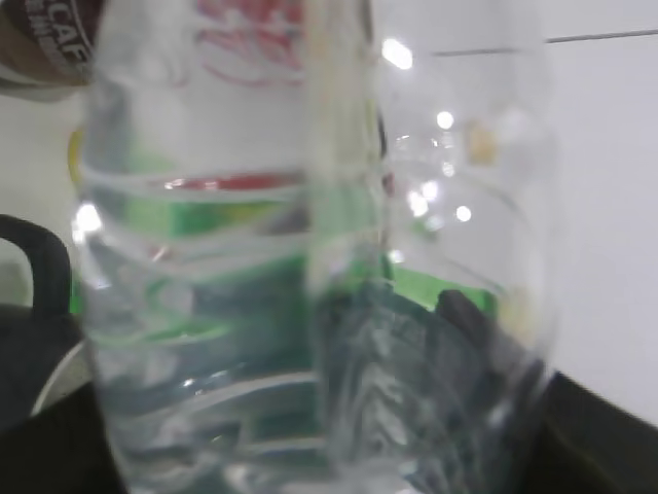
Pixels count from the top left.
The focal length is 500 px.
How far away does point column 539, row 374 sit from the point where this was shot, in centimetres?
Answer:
Roughly 8.5 cm.
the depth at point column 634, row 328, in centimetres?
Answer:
That's 39.8 cm.
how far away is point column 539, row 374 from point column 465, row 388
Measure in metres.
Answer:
I'd say 0.018 m.
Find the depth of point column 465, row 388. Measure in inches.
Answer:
3.9 in from the camera.
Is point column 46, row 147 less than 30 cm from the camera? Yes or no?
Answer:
yes
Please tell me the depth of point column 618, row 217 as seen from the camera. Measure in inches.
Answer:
Depth: 15.5 in.
